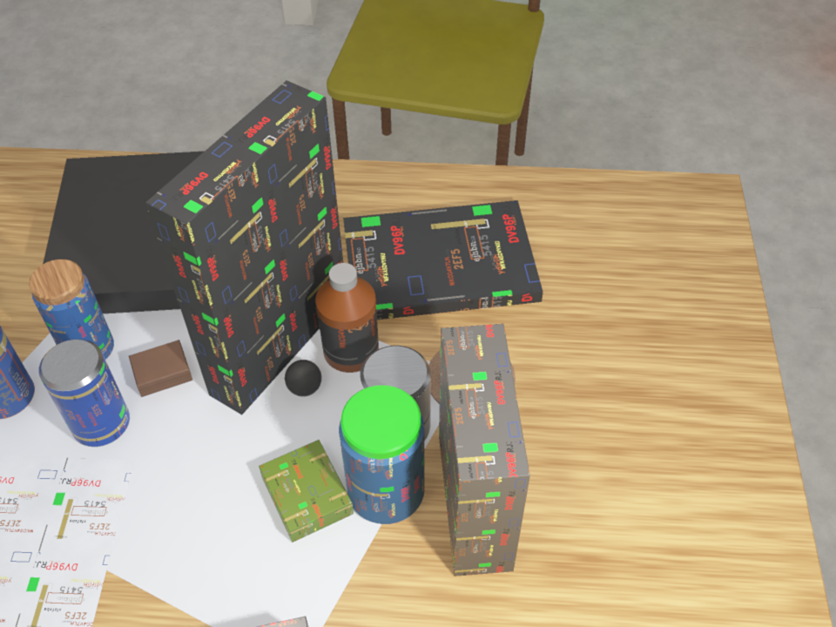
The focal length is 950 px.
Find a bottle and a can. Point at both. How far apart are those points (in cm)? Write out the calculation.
Bottle: pixel (347, 319), depth ≈ 105.1 cm
Can: pixel (84, 392), depth ≈ 98.7 cm
Gap across the image ≈ 27.7 cm
Depth gap = 105.1 − 98.7 = 6.4 cm
Distance = √(gap across the image² + depth gap²) = √(27.7² + 6.4²) = 28.4 cm
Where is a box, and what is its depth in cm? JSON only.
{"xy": [252, 242], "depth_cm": 95.1}
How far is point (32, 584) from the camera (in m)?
0.971
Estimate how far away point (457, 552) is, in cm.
92.7
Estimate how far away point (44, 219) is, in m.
1.289
